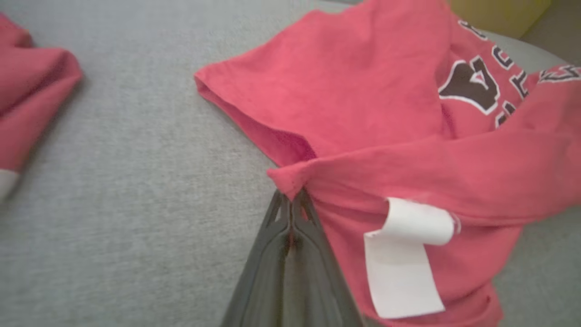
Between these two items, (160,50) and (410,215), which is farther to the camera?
(160,50)

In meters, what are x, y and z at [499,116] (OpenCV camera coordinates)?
(0.140, -0.038, 0.142)

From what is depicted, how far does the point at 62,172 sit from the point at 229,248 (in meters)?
0.09

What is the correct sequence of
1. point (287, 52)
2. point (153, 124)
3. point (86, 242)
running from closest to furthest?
point (86, 242) < point (153, 124) < point (287, 52)

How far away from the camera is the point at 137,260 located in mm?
87

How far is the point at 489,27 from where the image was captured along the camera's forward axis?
510 millimetres

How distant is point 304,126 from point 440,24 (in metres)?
0.14

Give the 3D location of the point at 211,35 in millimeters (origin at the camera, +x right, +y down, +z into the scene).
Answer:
(-63, -111, 174)

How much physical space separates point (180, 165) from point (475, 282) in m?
0.14

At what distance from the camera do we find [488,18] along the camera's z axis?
494mm

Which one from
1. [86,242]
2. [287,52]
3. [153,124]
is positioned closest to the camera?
[86,242]

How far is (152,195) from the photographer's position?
100 mm

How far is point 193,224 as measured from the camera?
98 millimetres

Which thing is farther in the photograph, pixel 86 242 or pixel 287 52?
pixel 287 52

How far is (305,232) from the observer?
76 millimetres

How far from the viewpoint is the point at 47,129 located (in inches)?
4.18

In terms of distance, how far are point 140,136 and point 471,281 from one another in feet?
0.56

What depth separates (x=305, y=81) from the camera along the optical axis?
0.14m

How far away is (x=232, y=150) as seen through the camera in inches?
4.70

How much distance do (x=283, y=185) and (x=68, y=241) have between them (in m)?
0.09

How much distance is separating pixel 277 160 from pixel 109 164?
0.08m

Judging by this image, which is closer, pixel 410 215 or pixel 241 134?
pixel 410 215

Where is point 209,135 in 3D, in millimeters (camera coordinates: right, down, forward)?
(-44, -21, 121)
